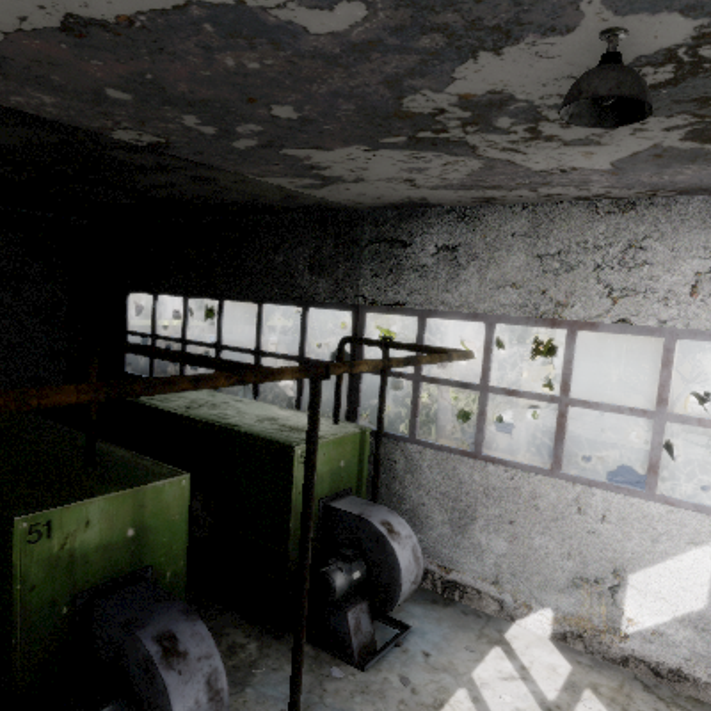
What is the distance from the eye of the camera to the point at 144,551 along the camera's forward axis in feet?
20.7

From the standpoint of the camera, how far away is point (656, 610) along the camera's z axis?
332 inches

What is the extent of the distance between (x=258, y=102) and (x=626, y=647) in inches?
354

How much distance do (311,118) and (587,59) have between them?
2.54 meters

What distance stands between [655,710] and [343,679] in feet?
13.7

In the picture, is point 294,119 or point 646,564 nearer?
point 294,119

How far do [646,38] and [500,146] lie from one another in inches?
101

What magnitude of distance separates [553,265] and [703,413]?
23261 mm

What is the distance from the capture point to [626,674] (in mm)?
8588

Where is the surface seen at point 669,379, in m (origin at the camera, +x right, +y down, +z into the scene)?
(4.39, 0.34, 8.27)

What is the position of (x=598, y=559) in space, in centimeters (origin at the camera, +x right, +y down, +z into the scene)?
(366, 309, 886)

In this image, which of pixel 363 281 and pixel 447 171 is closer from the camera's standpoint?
pixel 447 171

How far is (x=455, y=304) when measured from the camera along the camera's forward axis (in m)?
9.99

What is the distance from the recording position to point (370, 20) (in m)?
3.50

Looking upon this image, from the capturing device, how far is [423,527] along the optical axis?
10.5 meters

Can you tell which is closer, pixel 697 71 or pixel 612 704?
pixel 697 71

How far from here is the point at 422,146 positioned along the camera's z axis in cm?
627

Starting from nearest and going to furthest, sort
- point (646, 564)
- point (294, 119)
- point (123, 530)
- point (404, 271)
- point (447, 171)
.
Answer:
point (294, 119) < point (123, 530) < point (447, 171) < point (646, 564) < point (404, 271)

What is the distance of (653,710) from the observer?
7869 millimetres

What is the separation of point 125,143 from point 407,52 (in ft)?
14.2

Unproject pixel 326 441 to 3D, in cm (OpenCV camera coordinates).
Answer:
(-49, 135, 892)

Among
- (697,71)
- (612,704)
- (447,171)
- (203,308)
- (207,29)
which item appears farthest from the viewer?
(203,308)

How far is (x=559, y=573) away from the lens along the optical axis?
30.2 ft
